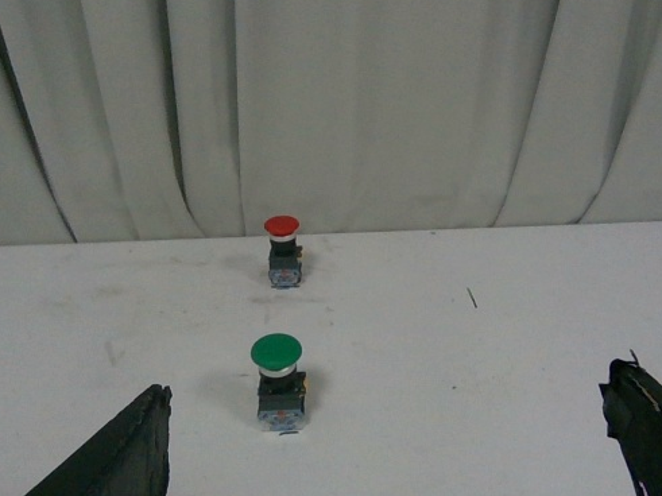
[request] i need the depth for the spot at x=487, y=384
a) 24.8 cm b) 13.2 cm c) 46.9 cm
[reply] c)
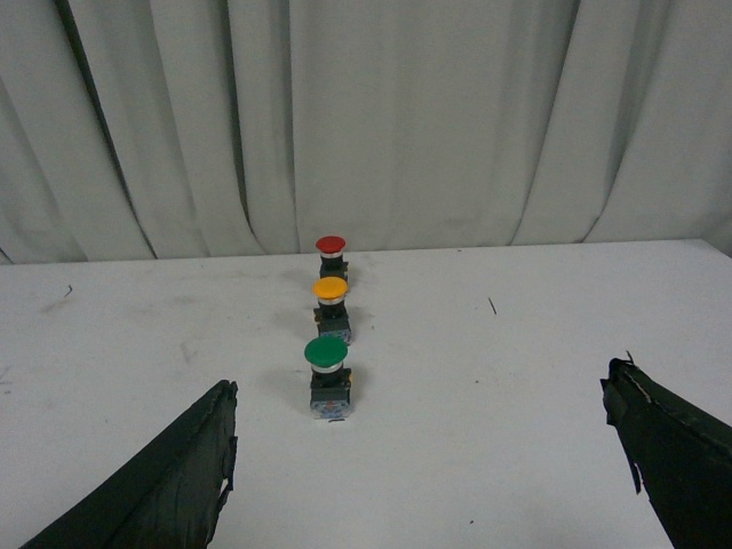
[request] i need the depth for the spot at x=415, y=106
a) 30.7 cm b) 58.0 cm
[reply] b)
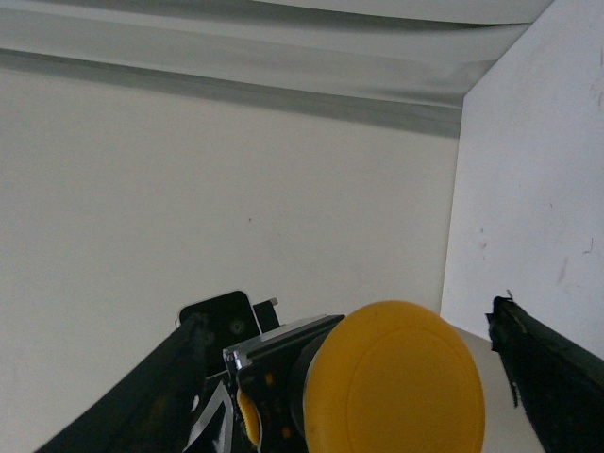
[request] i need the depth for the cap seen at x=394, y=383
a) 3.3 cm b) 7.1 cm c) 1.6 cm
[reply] b)
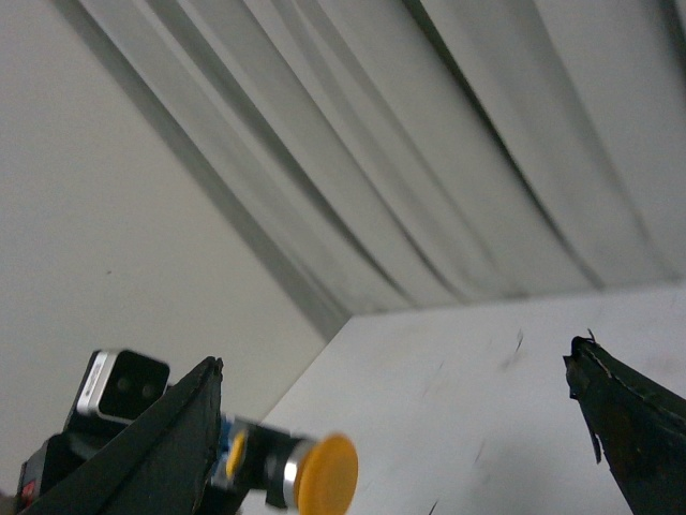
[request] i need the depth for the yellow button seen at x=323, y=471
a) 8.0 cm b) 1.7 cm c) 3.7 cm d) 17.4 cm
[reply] d)
